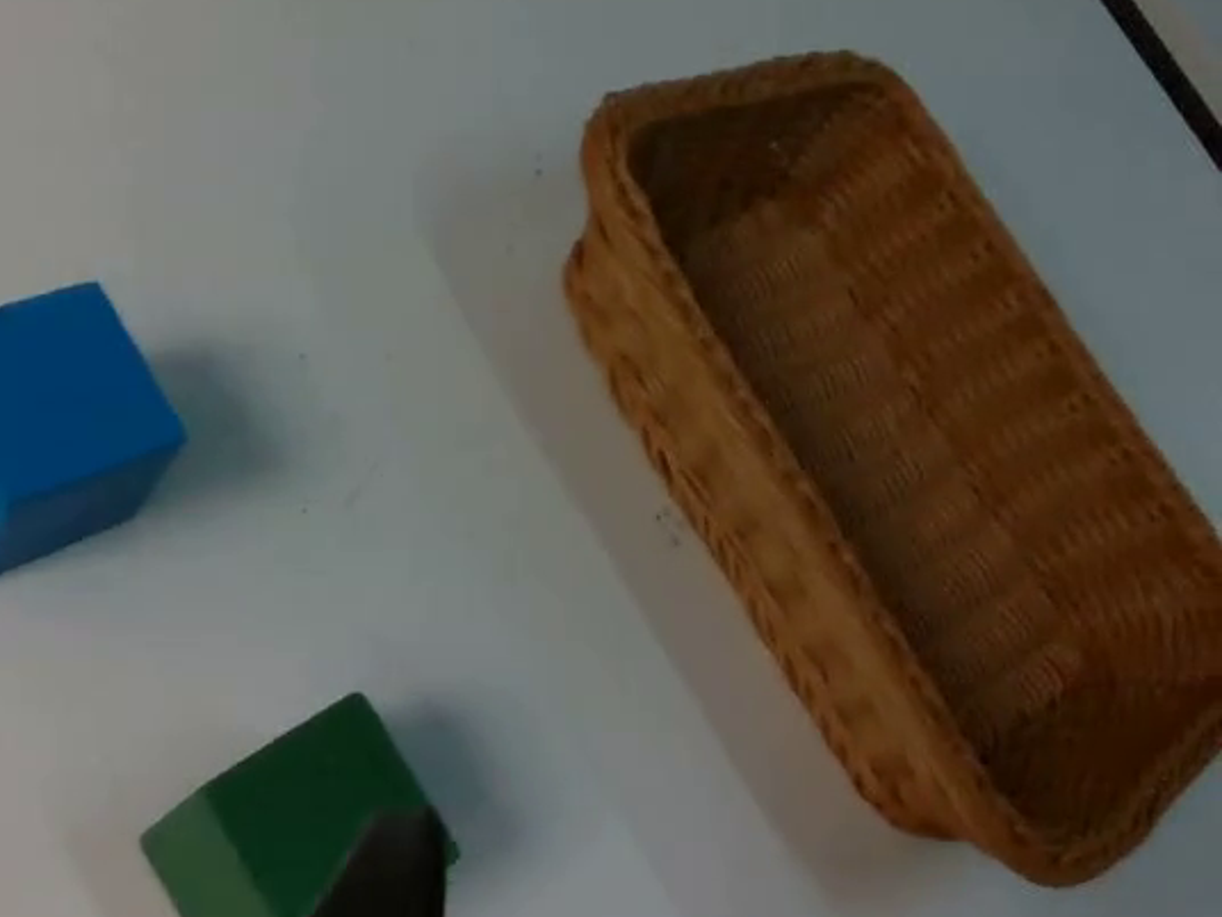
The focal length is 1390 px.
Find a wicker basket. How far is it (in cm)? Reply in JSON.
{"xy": [881, 434], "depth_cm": 56.2}
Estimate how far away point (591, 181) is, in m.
0.466
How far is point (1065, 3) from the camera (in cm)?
83.4
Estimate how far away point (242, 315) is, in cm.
44.8
